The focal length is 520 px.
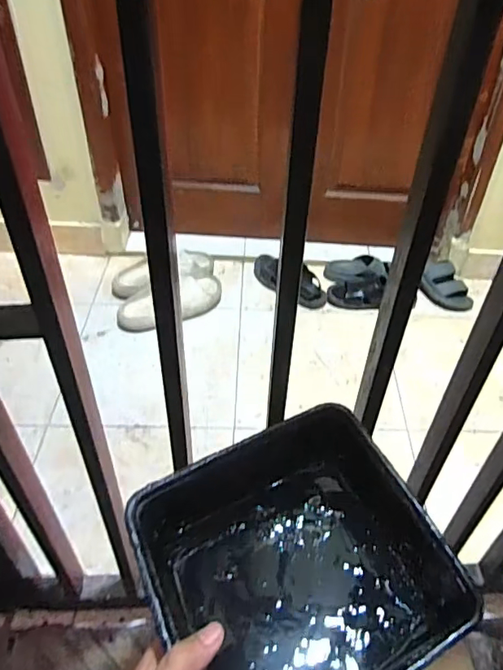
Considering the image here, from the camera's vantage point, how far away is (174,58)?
1.384 metres

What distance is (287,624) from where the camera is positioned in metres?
0.403

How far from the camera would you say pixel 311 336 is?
1.400 metres

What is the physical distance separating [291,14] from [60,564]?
4.264ft

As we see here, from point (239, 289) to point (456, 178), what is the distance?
736 mm

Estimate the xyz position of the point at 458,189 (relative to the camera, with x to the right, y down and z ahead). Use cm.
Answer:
(63.0, -44.3, 150.9)

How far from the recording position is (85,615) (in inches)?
36.43

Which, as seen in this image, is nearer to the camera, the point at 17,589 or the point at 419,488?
the point at 419,488

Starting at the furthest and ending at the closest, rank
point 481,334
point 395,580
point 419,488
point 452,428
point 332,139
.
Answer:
point 332,139 > point 419,488 > point 452,428 > point 481,334 > point 395,580

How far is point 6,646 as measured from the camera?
920 mm

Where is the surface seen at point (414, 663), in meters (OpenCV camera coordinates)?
(0.104, 0.206, 0.324)

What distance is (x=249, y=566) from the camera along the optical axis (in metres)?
0.433

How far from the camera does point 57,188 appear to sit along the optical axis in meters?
1.532

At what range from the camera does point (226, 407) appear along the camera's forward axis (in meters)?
1.261

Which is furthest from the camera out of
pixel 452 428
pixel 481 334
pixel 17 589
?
pixel 17 589

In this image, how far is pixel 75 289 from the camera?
153.7 cm

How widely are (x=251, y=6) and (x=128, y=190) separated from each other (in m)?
0.623

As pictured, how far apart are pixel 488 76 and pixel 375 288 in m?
0.637

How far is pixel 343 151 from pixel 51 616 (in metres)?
1.286

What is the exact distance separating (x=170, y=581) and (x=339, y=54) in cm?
131.7

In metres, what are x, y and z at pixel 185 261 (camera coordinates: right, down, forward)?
(-0.185, -0.216, 1.543)

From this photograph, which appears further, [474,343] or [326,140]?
[326,140]

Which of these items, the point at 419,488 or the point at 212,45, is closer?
the point at 419,488
